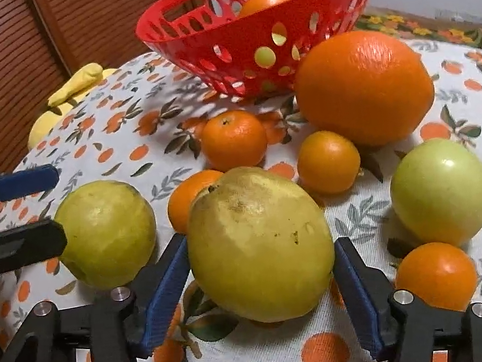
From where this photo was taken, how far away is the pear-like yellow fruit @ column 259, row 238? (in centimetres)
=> 8.9 centimetres.
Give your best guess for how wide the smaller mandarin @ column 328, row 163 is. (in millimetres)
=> 34 millimetres.
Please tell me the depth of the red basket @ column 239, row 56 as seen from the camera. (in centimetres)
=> 18.5 centimetres.
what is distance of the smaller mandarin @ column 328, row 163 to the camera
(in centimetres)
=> 14.5 centimetres.
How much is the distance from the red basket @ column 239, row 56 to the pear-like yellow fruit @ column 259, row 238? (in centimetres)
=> 13.9 centimetres.
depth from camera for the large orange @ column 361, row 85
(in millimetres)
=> 137 millimetres.
